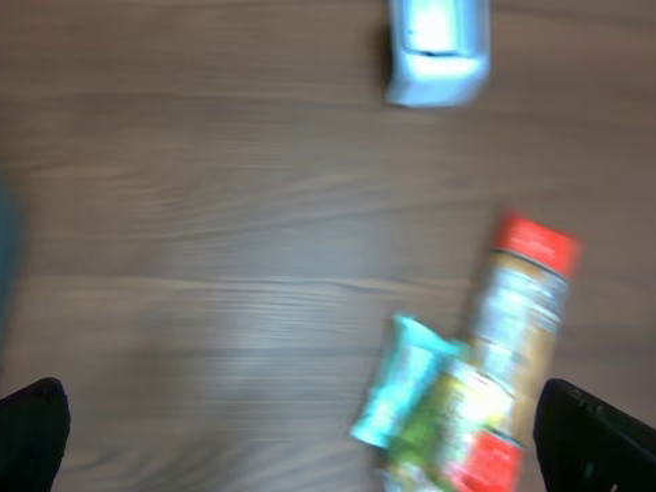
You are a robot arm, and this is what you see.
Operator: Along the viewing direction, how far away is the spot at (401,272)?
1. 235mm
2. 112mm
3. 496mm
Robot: 3
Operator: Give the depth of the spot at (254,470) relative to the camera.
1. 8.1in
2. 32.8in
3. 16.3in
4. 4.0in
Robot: 3
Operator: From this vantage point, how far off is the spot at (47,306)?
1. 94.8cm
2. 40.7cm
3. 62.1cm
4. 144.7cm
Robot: 2
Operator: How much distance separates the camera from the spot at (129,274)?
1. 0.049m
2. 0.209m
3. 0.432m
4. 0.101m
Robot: 3
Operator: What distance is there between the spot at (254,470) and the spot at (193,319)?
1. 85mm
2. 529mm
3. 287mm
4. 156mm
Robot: 4
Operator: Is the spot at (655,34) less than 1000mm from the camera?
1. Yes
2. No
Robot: 1
